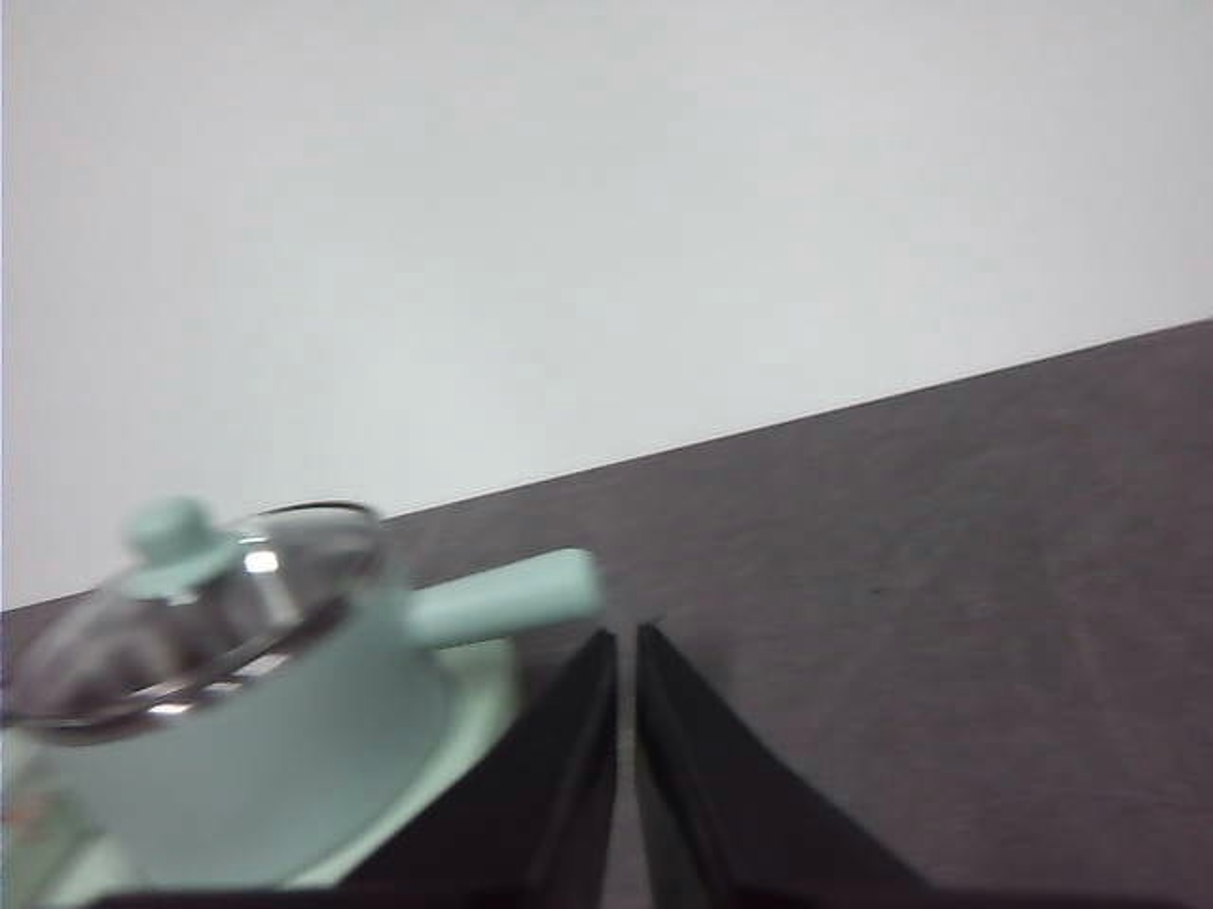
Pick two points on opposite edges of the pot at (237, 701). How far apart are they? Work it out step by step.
Physical span ≈ 15.3 cm
Opposite edges: (167, 502), (419, 772)
Span in the image = sqrt((419 - 167)^2 + (772 - 502)^2) = 369 px
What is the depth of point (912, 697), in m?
0.404
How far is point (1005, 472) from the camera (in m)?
0.575
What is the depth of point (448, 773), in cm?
36.0
